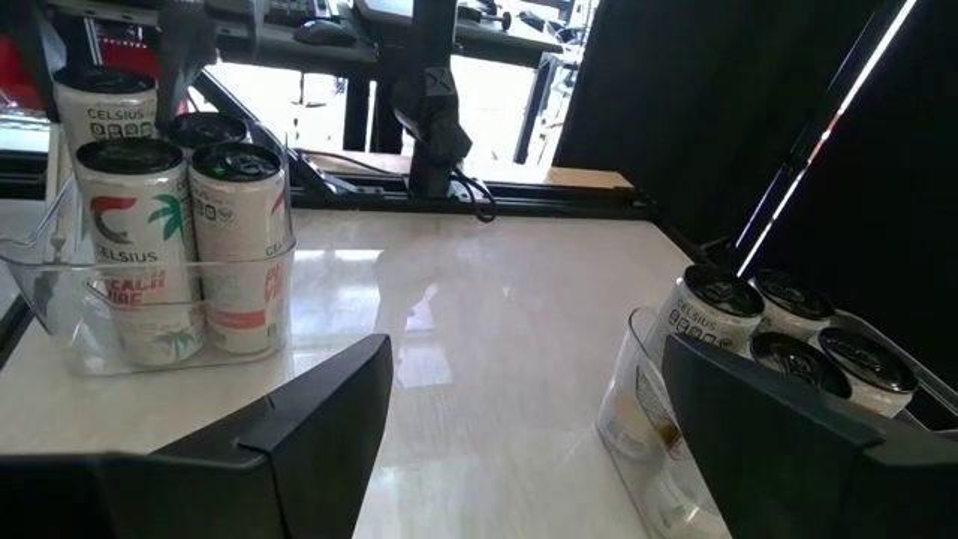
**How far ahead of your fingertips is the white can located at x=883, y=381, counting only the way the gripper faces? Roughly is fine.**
Measured along the approach axis, the fingertips are short of the white can located at x=883, y=381 by 13 cm.

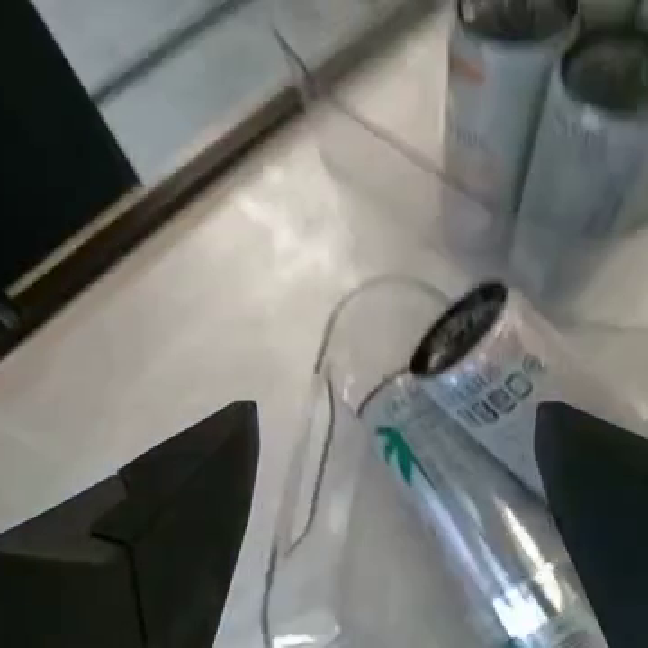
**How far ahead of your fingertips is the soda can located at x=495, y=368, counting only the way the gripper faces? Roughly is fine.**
Measured along the approach axis, the fingertips are short of the soda can located at x=495, y=368 by 10 cm.

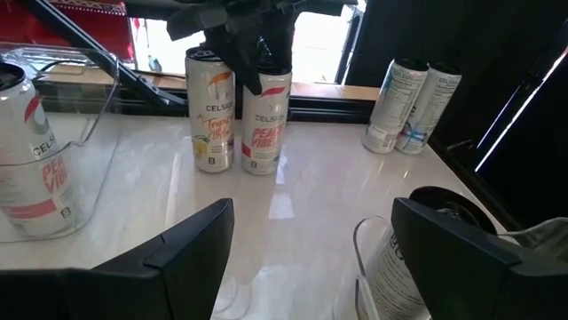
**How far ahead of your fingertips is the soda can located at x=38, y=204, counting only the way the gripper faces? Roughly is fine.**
Measured along the approach axis, the fingertips are short of the soda can located at x=38, y=204 by 13 cm.

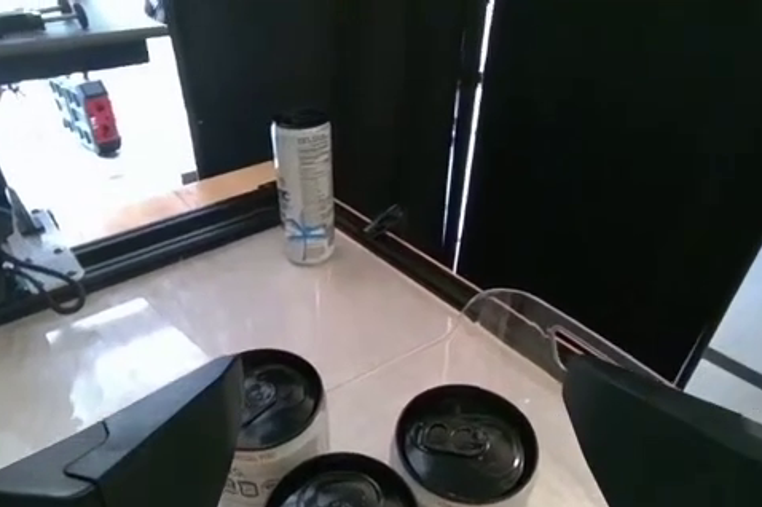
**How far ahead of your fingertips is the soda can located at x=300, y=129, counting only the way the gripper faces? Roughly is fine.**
Measured along the approach axis, the fingertips are short of the soda can located at x=300, y=129 by 41 cm.

